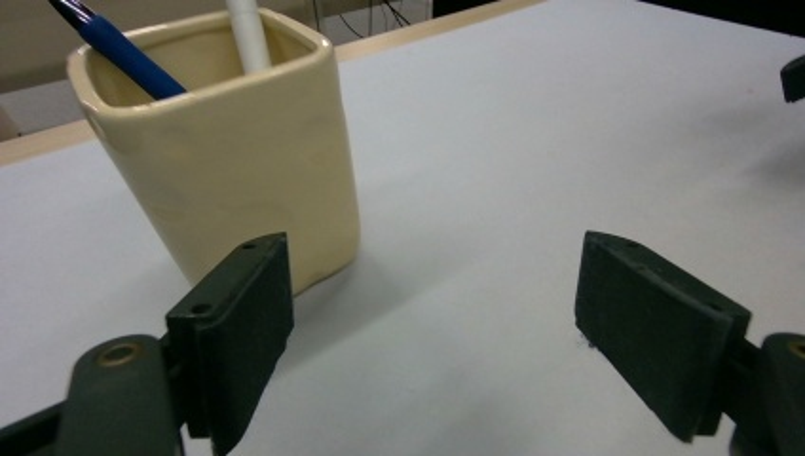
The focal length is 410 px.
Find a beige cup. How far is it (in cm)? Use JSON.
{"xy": [230, 151], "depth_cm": 13.8}
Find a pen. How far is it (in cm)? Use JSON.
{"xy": [95, 29], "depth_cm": 15.2}
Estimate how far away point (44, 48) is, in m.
1.249
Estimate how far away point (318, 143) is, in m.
0.158
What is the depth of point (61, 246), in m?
0.241
